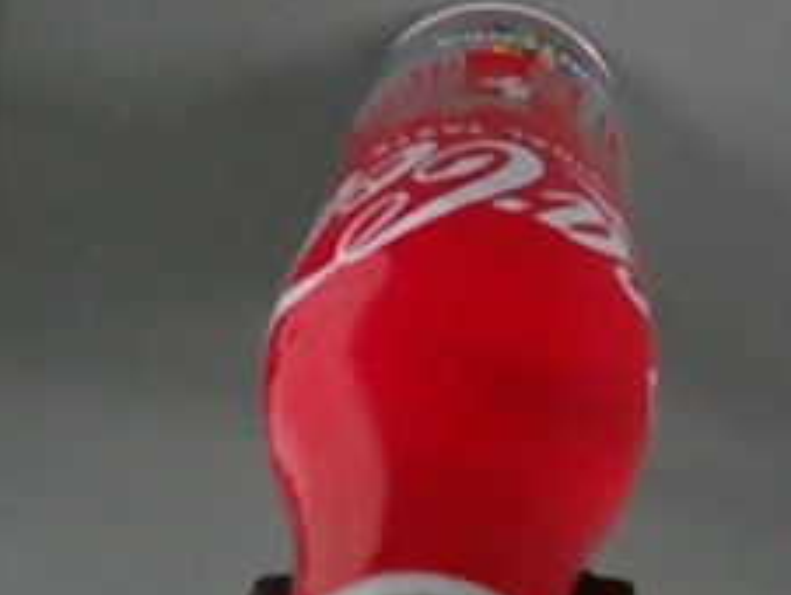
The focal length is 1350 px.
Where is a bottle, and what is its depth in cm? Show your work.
Position in the image: (460, 337)
Endpoints: (279, 483), (621, 507)
Apparent size = sqrt((621 - 279)^2 + (507 - 483)^2) = 343 px
True size: about 3.9 cm
Depth = focal length * true size / apparent size = 1350 * 3.9 / 343 = 15.3 cm
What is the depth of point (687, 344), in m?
0.29
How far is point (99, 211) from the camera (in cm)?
28.9
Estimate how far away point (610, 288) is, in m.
0.17
